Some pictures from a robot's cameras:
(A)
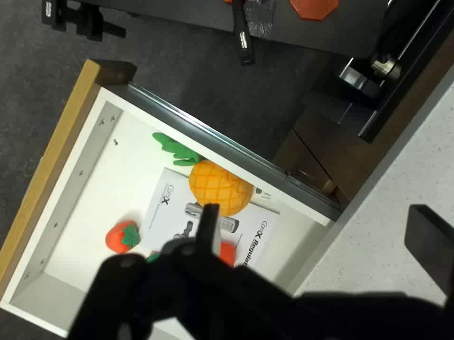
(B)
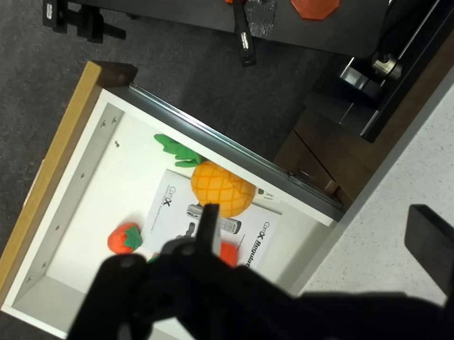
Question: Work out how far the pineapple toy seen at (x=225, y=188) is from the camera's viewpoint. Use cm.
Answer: Looks like 50.4 centimetres.

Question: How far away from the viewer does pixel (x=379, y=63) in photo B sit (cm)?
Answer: Its depth is about 55.8 centimetres.

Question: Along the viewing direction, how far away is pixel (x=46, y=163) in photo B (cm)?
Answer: It's 46.8 centimetres away.

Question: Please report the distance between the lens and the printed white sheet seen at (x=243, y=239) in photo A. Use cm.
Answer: The depth is 61.3 centimetres.

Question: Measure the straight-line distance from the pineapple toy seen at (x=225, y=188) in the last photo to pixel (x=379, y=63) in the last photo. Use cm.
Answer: Approximately 32.8 centimetres.

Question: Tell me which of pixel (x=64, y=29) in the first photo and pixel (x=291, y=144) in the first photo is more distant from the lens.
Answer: Farther: pixel (x=291, y=144) in the first photo

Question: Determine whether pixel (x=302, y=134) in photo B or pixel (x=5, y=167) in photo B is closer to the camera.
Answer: Pixel (x=302, y=134) in photo B is closer to the camera.

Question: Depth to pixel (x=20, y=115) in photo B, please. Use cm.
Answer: That's 136.8 centimetres.

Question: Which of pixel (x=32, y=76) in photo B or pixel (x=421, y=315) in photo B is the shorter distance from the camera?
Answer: Going with pixel (x=421, y=315) in photo B.

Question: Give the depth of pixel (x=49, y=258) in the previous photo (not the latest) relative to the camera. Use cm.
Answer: It's 63.9 centimetres away.

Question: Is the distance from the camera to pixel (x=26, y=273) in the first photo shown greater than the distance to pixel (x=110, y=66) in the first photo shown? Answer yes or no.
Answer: Yes.

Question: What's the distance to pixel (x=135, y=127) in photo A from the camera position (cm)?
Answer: Looks like 57.0 centimetres.

